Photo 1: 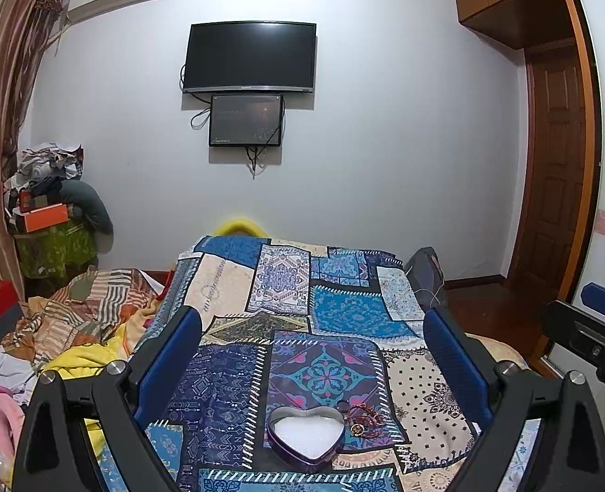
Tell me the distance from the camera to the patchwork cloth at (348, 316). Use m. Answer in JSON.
{"value_m": 0.74}
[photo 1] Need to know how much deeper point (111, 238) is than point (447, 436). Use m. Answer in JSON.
{"value_m": 1.25}
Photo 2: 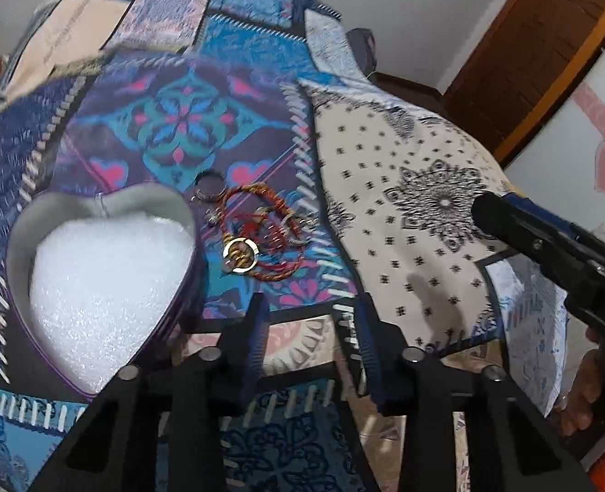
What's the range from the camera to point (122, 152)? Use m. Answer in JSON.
{"value_m": 0.15}
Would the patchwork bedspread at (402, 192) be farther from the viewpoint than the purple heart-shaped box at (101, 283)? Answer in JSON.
{"value": true}
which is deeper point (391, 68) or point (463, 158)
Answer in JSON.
{"value": "point (391, 68)"}
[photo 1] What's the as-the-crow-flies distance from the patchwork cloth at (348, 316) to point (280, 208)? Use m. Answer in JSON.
{"value_m": 1.00}
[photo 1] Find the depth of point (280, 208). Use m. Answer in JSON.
{"value_m": 1.62}
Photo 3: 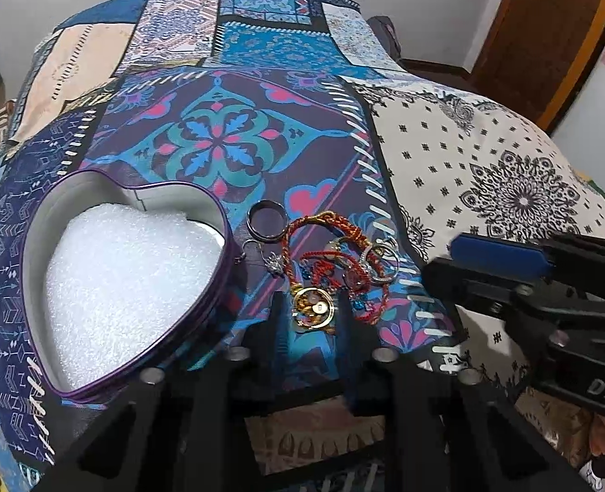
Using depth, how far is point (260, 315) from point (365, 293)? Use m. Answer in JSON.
{"value_m": 0.05}
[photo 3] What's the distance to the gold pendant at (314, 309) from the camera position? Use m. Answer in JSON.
{"value_m": 0.13}
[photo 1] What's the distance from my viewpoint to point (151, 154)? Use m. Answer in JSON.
{"value_m": 1.43}
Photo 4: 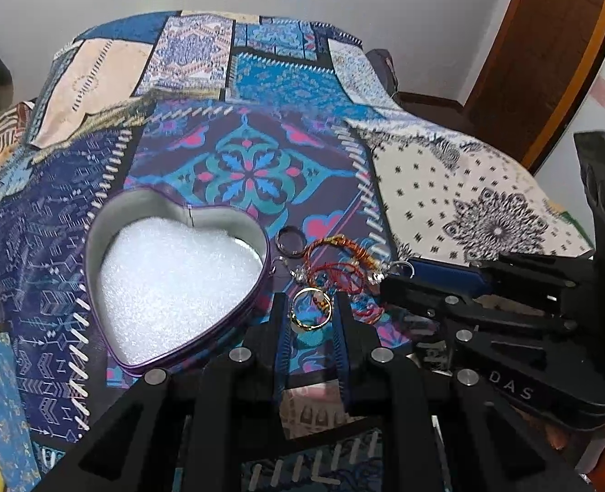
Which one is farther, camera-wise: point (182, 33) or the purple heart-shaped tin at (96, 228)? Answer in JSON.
{"value": "point (182, 33)"}
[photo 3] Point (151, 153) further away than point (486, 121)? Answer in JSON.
{"value": false}
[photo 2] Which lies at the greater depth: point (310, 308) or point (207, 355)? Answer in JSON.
{"value": "point (310, 308)"}
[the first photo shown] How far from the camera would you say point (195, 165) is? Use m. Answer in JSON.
{"value_m": 1.48}
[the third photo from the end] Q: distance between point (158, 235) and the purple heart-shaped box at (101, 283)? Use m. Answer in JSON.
{"value_m": 0.03}
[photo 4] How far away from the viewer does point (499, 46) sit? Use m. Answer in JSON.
{"value_m": 1.19}
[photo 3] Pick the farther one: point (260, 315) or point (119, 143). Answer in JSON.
{"value": "point (119, 143)"}
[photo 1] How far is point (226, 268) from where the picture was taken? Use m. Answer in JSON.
{"value_m": 0.82}
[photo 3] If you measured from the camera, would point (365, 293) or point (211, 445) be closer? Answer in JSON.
{"value": "point (211, 445)"}
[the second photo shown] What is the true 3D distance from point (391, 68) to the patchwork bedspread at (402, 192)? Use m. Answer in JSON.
{"value_m": 1.81}
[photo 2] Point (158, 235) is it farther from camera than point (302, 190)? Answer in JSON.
{"value": false}
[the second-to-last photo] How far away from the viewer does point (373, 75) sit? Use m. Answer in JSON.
{"value_m": 0.37}
